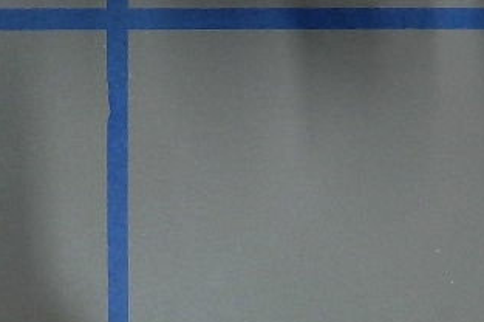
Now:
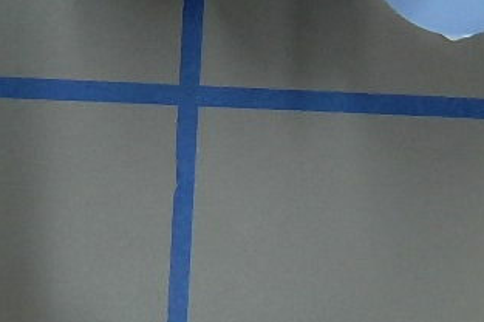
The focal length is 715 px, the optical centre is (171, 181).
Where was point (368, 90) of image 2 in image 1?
[302, 5]
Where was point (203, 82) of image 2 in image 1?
[131, 5]
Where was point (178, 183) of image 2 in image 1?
[111, 109]
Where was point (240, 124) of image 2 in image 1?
[171, 46]
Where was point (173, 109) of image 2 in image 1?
[102, 33]
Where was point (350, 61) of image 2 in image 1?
out of view
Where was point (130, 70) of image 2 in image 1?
out of view
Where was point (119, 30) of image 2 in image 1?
out of view
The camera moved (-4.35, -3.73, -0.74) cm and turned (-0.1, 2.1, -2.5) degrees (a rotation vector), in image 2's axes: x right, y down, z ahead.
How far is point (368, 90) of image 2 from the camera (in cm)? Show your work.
Same point in image 1: (302, 5)
Lens distortion: small
With the camera's turn undone = (302, 5) rotated by (0.1, -2.1, 2.5) degrees = (283, 10)
Shift in x = 283 - 368 = -85 px
Pixels from centre = 283 - 171 = 112 px
Depth = (focal length · move right - pixels from centre · move ahead) / shift = (715 · (-4.35) - 112 · (-0.74)) / (-85) = (-3110.25 - (-82.88)) / (-85) = -3027.37 / (-85) = 35.6 cm
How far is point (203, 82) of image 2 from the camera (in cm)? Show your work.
Same point in image 1: (131, 5)
Lens distortion: small
With the camera's turn undone = (131, 5) rotated by (0.1, -2.1, 2.5) degrees = (112, 1)
Shift in x = 112 - 203 = -91 px
Pixels from centre = 112 - 171 = -59 px
Depth = (focal length · move right - pixels from centre · move ahead) / shift = (715 · (-4.35) - (-59) · (-0.74)) / (-91) = (-3110.25 - 43.66) / (-91) = -3153.91 / (-91) = 34.7 cm
